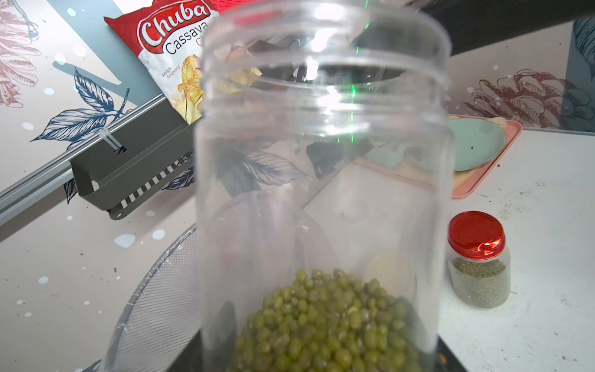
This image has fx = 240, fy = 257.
From the camera, how far is pixel x=503, y=330?
Options: 336 mm | 473 mm | 667 mm
Answer: 336 mm
From the camera, how far is pixel x=334, y=199?
Options: 19 mm | 28 mm | 61 mm | 41 mm
Answer: 61 mm
From the camera, how far is pixel x=166, y=210?
Options: 306 mm | 575 mm
Answer: 575 mm
